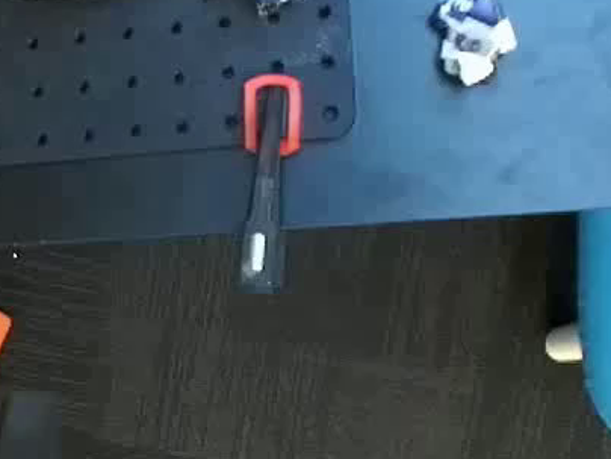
pixel (167,399) camera distance	5 ft
pixel (536,435) depth (from camera)	5 ft
depth of pixel (504,453)	5 ft
nearer to lens (pixel (386,128) / pixel (207,249))	Pixel (386,128)
sensor-to-pixel (434,123) distance	2 ft
pixel (381,311) camera distance	5 ft
line length pixel (536,435) to pixel (434,123)	3 ft
